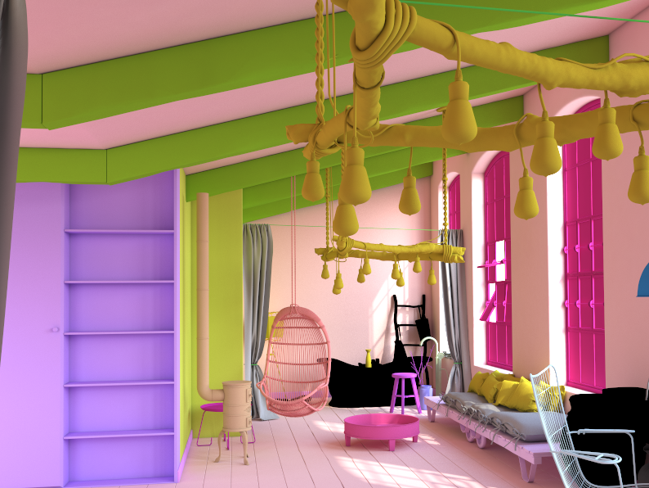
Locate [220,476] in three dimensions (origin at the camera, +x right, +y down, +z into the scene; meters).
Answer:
(-1.00, 2.23, 6.91)

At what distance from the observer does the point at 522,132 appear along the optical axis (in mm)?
2992

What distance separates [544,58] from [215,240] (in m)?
7.15

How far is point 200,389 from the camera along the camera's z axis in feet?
24.7

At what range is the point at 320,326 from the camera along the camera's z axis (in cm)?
876

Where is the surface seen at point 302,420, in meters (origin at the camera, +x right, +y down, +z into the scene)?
(-0.31, 2.46, 10.04)

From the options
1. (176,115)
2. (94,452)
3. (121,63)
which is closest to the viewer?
(121,63)

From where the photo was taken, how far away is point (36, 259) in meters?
6.69

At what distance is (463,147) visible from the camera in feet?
10.4

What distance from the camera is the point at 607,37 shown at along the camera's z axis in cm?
671

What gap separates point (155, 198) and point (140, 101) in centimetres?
307

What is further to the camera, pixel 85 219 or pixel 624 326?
pixel 85 219

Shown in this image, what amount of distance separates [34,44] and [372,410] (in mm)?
8229

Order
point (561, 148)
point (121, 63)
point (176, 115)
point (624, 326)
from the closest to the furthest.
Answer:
point (121, 63), point (176, 115), point (624, 326), point (561, 148)

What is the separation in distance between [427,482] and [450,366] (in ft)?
16.8

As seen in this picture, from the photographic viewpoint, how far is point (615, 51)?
259 inches

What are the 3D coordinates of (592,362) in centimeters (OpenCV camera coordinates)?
(278, 122, 735)

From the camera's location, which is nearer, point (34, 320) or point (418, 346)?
point (34, 320)

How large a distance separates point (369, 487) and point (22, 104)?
5.00m

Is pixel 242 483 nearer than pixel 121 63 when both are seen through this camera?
No

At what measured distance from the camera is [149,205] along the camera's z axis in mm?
7103

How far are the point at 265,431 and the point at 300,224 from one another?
4.30 metres

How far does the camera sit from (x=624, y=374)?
632cm
